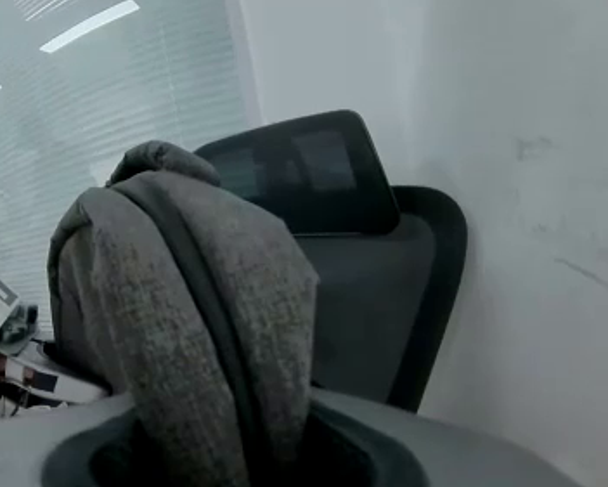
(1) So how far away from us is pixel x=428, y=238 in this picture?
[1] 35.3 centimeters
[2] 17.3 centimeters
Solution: 1
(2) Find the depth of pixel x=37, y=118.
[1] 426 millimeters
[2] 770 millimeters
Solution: 1
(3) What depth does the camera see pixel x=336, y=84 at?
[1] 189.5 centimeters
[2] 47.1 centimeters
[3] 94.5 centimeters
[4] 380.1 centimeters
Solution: 2
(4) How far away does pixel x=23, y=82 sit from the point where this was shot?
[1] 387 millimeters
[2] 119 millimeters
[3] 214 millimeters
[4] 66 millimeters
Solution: 1
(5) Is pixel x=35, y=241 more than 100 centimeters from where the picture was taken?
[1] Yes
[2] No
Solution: 2
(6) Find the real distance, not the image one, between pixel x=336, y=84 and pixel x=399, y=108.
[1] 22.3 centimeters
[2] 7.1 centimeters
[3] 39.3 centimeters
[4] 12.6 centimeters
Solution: 4
